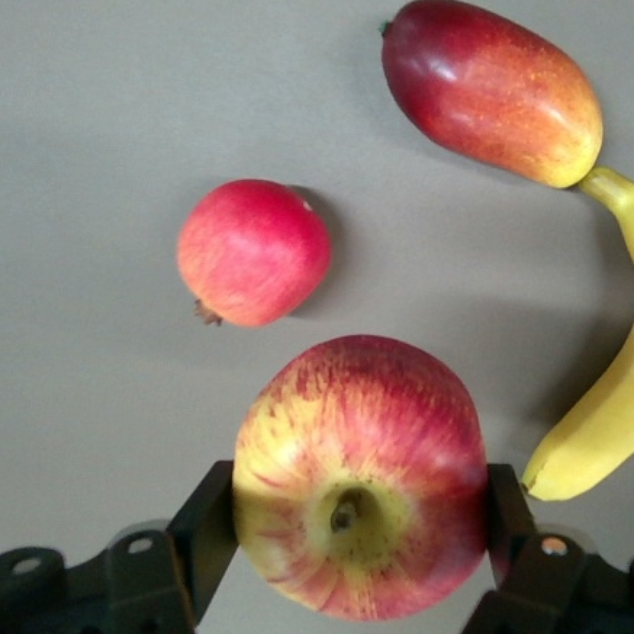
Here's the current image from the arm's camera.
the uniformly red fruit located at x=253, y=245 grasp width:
78 millimetres
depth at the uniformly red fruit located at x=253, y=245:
276 millimetres
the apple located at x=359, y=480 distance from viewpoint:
133 millimetres
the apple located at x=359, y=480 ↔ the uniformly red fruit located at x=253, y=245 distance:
169 millimetres
